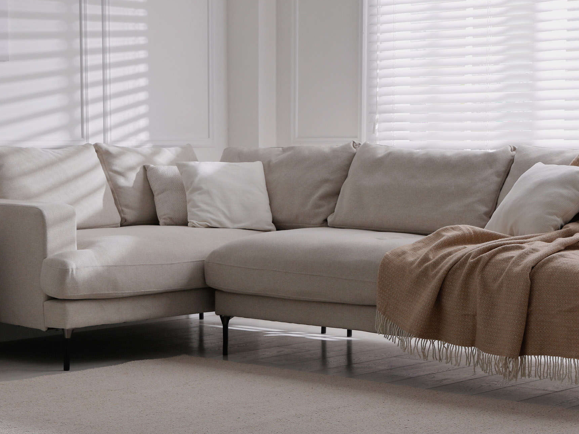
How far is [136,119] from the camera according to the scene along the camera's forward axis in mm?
5556

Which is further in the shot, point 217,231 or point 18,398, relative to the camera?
point 217,231

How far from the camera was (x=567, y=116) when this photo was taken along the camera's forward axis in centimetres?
506

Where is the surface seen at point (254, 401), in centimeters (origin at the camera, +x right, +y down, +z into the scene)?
(-11, 58, 347)

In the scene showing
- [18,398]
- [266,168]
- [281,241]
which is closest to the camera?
[18,398]

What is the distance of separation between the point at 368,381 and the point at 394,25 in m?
2.37

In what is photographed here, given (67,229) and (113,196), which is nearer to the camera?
(67,229)

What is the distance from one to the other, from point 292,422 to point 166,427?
37 cm

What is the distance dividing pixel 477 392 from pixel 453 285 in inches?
15.5

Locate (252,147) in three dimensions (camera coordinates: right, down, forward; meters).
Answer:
(-0.19, -0.36, 5.77)

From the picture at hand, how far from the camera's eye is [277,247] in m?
4.21

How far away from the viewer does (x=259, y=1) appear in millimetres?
5953

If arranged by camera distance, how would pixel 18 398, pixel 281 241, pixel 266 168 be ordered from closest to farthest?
pixel 18 398
pixel 281 241
pixel 266 168

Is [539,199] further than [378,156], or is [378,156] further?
[378,156]

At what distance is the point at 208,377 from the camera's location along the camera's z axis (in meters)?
3.88

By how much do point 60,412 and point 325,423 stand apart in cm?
80

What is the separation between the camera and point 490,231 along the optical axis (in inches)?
163

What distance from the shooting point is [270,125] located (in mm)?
6066

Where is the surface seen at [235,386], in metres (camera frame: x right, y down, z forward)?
(-0.18, 0.57, 3.72)

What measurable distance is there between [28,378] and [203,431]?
1.09 metres

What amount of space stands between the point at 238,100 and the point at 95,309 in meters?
2.24

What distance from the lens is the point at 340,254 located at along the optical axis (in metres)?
4.01

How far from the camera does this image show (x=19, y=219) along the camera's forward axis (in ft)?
13.5
